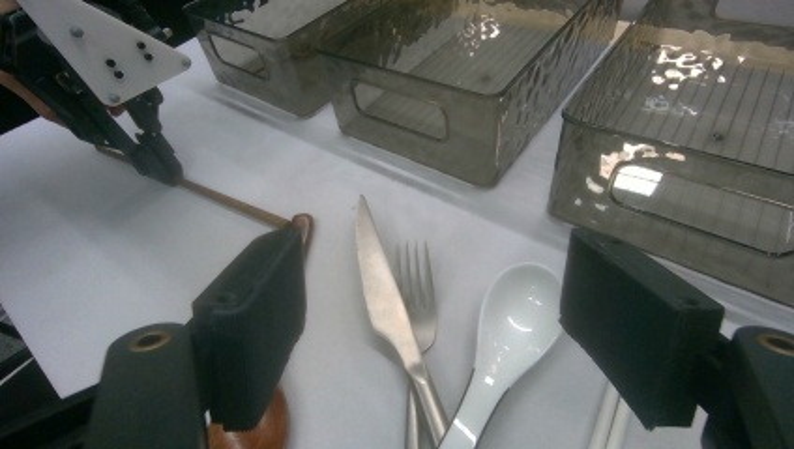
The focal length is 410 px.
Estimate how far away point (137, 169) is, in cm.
32.2
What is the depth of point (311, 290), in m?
0.254
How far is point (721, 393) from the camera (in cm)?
6.1
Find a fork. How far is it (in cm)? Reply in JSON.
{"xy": [414, 274], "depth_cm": 25.3}
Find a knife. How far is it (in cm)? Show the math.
Position in the image: (386, 311)
Edges: (376, 329), (407, 317)
Apparent span = √((407 - 376)² + (329 - 317)²) = 33 px
Actual span ≈ 1.8 cm
Depth = focal length · actual span / apparent span = 410 · 1.8 / 33 = 22.4 cm
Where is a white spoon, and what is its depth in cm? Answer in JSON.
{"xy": [519, 332], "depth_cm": 20.6}
